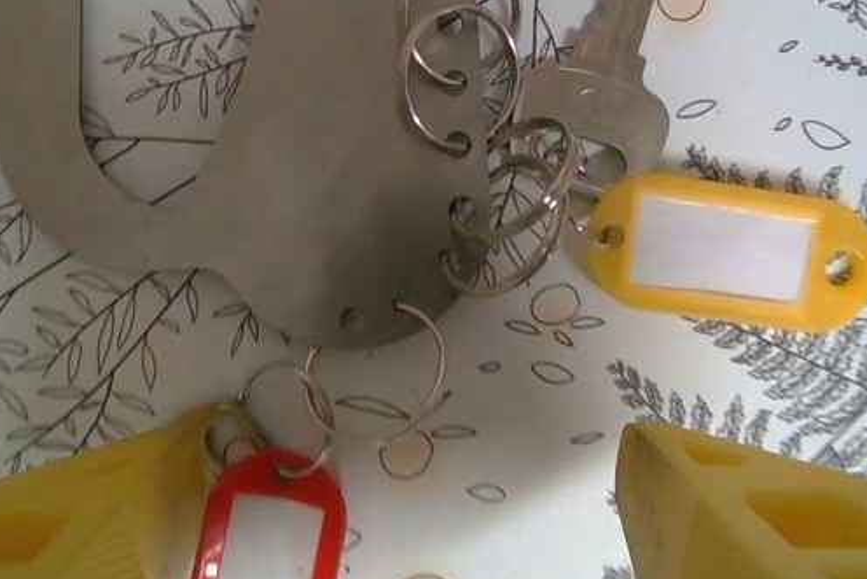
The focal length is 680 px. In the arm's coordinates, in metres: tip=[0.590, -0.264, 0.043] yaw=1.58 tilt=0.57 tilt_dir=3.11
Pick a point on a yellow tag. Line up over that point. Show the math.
Yellow tag: pixel (700, 249)
Where the gripper would land: (407, 431)
Offset right in the picture ≈ 0.048 m
Offset up in the picture ≈ 0.030 m
Picture right, in the arm's axes = (cos(yaw), sin(yaw)) = (cos(1.58), sin(1.58)) = (-0.009, 1.000)
Picture up, in the arm's axes = (-sin(yaw), cos(yaw)) = (-1.000, -0.009)
Move = offset right × picture right + offset up × picture up = 0.048 × (-0.009, 1.000) + 0.030 × (-1.000, -0.009) = (-0.030, 0.048) m
Goal = tip + move = (0.590, -0.264) + (-0.030, 0.048) = (0.560, -0.216) m
Distance to move = √((-0.030)² + 0.048²) = 0.057 m
Lined up already (within 0.02 m)? 0.057 ≥ 0.02, so no
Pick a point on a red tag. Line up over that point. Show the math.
Red tag: pixel (254, 478)
Where the gripper would land: (407, 431)
Offset right in the picture ≈ -0.024 m
Offset up in the picture ≈ -0.006 m
Picture right, in the arm's axes = (cos(yaw), sin(yaw)) = (cos(1.58), sin(1.58)) = (-0.009, 1.000)
Picture up, in the arm's axes = (-sin(yaw), cos(yaw)) = (-1.000, -0.009)
Move = offset right × picture right + offset up × picture up = -0.024 × (-0.009, 1.000) + (-0.006) × (-1.000, -0.009) = (0.006, -0.024) m
Goal = tip + move = (0.590, -0.264) + (0.006, -0.024) = (0.596, -0.288) m
Distance to move = √(0.006² + (-0.024)²) = 0.025 m
Lined up already (within 0.02 m)? 0.025 ≥ 0.02, so no
